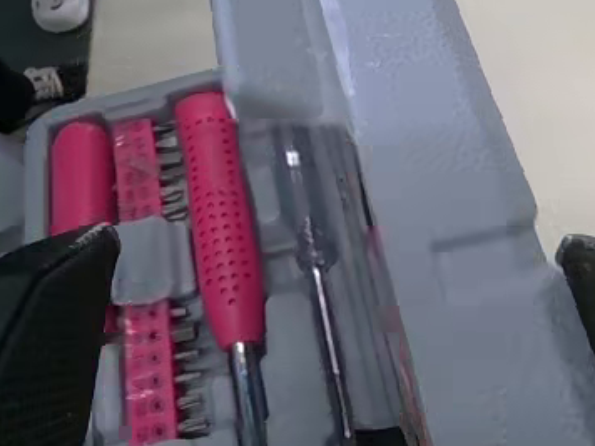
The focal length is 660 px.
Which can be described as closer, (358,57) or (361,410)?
(358,57)

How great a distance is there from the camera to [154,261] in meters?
0.22

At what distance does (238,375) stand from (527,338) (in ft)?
0.43

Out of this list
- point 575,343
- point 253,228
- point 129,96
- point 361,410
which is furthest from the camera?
point 129,96

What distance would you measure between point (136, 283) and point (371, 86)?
144 millimetres

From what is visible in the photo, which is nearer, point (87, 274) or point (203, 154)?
point (87, 274)

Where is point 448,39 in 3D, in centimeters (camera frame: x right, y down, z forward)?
(2.2, -2.7, 9.6)

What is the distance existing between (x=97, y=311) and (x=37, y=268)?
0.02 m

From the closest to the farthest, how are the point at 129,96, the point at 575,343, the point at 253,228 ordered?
the point at 575,343, the point at 253,228, the point at 129,96

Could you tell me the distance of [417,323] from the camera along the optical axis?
82 mm

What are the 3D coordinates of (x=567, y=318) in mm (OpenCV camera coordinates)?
(35, 12, 85)

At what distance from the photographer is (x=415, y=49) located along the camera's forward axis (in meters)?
0.10

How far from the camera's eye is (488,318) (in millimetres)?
82

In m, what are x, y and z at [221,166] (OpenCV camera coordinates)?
(-0.026, -0.020, 0.225)

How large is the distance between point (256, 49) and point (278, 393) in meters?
0.14

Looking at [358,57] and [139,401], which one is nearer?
[358,57]

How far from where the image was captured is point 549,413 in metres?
0.08

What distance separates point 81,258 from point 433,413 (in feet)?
0.16

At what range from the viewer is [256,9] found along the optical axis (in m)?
0.09

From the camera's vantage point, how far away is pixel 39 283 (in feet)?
0.23

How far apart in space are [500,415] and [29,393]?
0.176 feet

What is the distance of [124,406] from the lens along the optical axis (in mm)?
204

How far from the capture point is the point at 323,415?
19.6 centimetres
